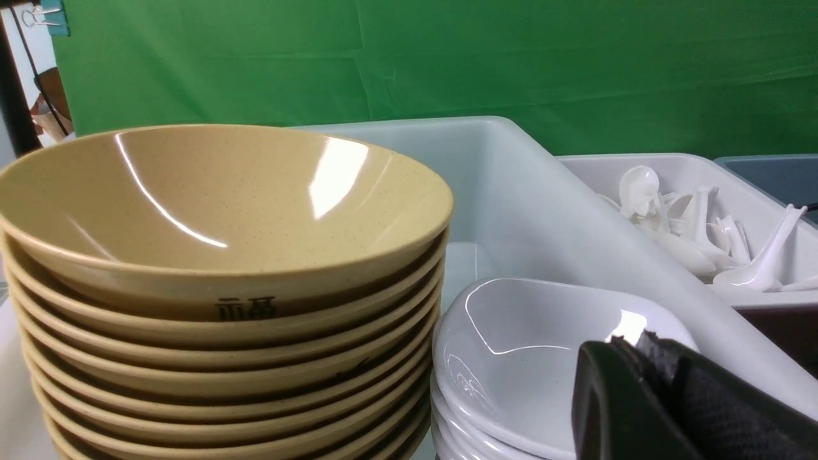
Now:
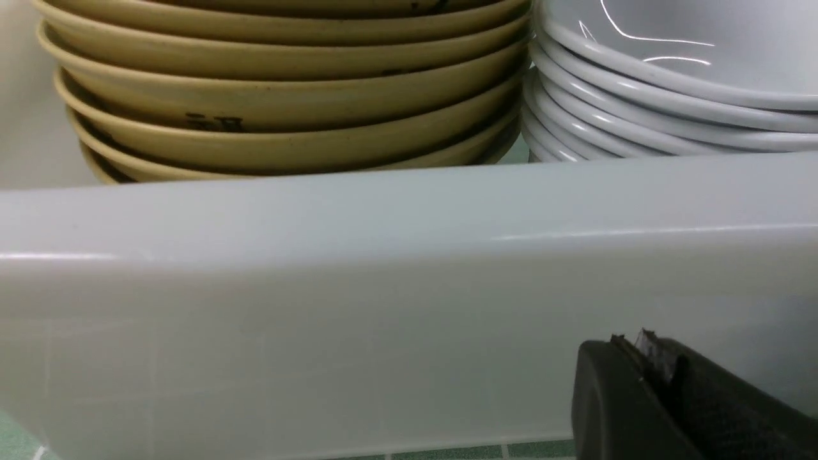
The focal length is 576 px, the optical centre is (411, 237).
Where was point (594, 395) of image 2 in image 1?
on the gripper
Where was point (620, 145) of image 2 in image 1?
out of view
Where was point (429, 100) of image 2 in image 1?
[353, 435]
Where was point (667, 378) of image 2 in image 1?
on the gripper
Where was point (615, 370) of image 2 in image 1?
on the gripper
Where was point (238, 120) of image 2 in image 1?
out of view
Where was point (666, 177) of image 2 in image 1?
out of view
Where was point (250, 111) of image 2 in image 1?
out of view
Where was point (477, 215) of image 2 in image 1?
out of view
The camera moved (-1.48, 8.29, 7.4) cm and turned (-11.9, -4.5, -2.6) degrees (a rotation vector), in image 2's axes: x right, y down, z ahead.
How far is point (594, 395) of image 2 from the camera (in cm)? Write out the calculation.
Same point in image 1: it moves with the camera, so can't triangulate
Estimated depth ≈ 9.4 cm
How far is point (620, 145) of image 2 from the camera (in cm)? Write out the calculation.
Same point in image 1: out of view, so can't triangulate
Estimated depth ≈ 18.6 cm
